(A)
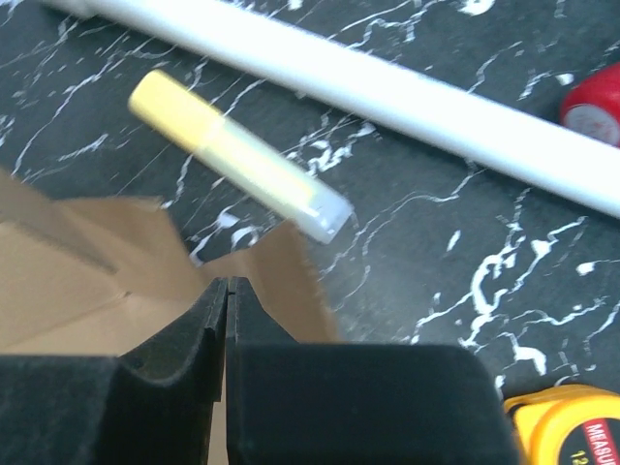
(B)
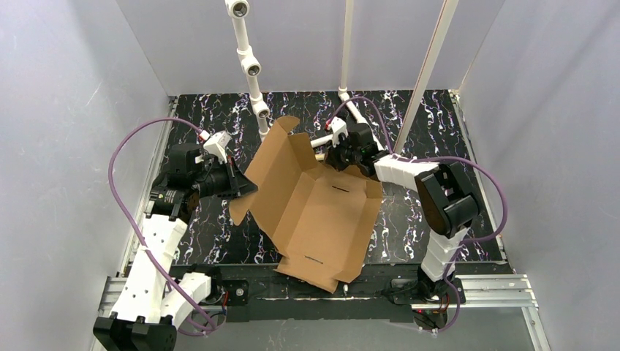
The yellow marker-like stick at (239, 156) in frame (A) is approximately 2.4 centimeters in width.
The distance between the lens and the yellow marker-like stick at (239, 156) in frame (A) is 19.6 centimeters.
